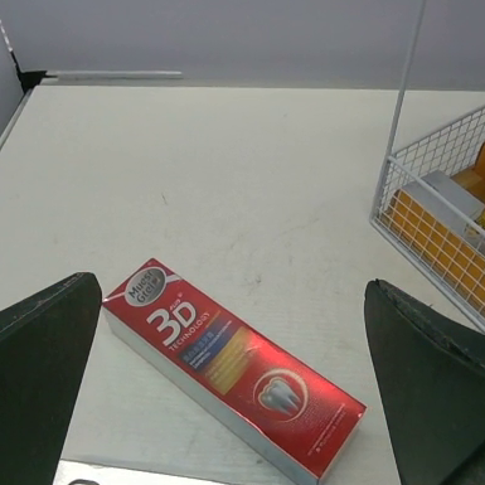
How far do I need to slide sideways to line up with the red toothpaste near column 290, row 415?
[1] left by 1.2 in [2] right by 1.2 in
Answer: 2
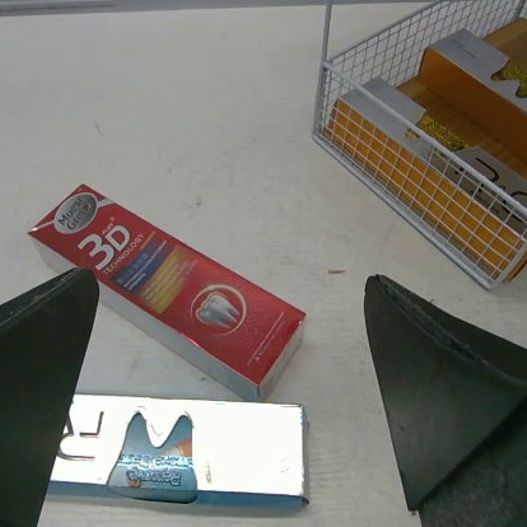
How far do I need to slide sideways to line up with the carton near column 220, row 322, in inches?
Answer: left by 0.4 in
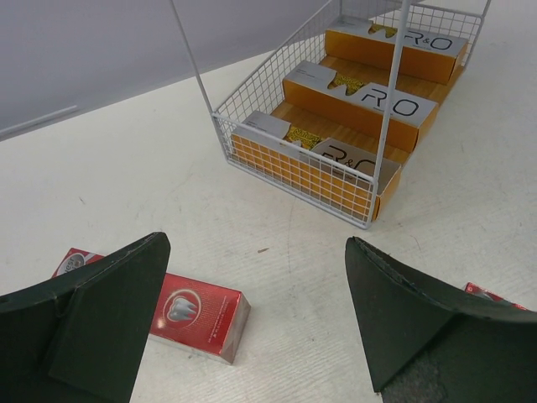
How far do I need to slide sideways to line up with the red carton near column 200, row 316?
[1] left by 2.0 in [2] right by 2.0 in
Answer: 1
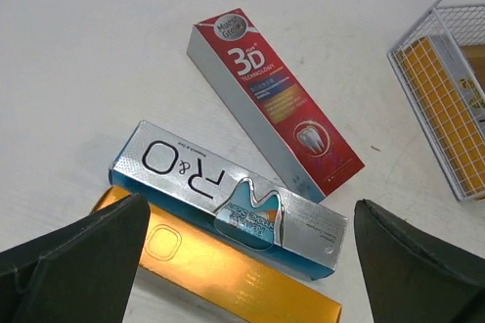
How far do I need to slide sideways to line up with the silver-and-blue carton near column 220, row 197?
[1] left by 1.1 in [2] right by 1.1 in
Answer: 1
